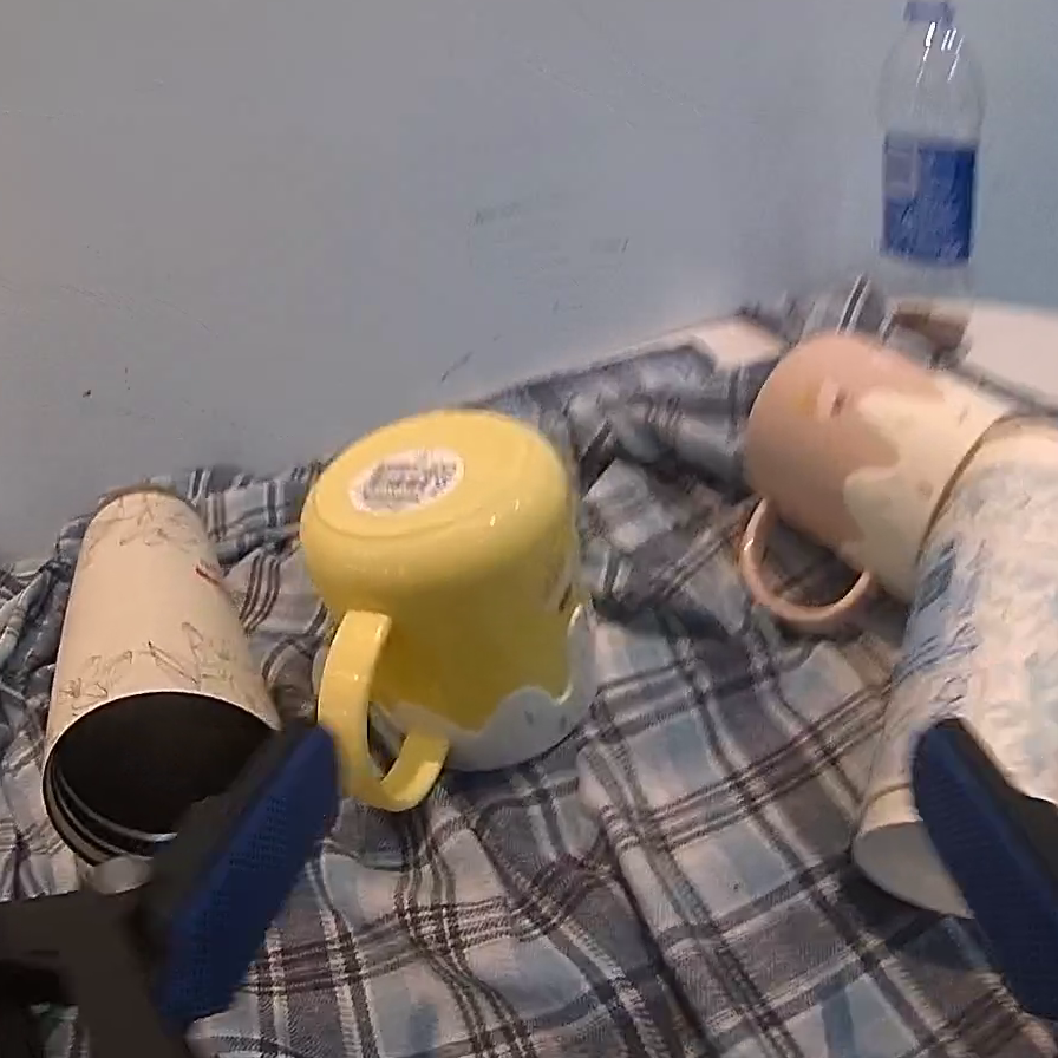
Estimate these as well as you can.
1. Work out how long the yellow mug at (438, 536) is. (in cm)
~11.3 centimeters
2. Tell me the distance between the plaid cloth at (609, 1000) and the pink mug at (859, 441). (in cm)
~19.5 centimeters
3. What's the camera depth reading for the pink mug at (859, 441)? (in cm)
~24.6 centimeters
